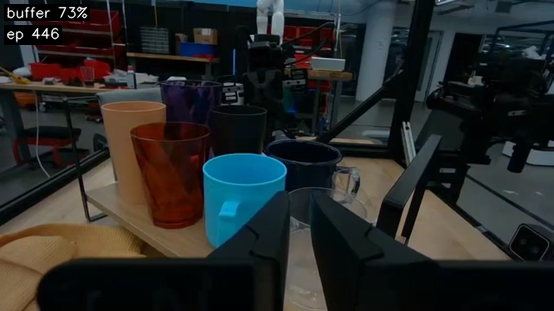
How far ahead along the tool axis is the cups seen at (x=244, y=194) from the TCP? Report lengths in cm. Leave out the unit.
13.1
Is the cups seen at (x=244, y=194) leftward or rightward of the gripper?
left
